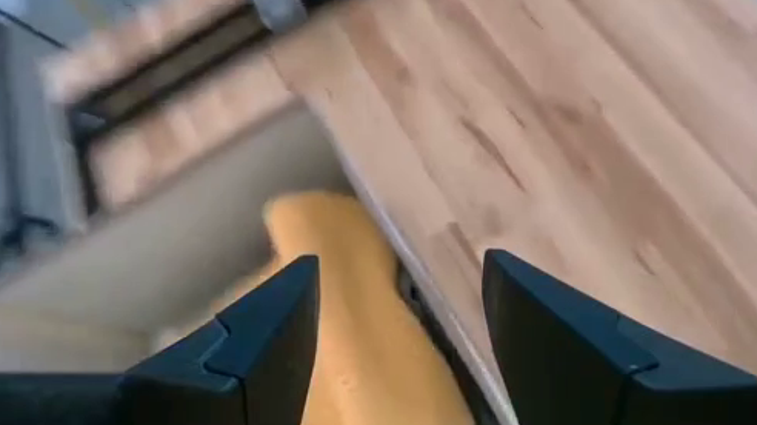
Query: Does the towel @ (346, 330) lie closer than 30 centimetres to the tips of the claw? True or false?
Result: True
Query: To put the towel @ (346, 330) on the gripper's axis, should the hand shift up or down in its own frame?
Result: Down
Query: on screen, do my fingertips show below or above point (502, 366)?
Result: Above
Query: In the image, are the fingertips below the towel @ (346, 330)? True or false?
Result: False
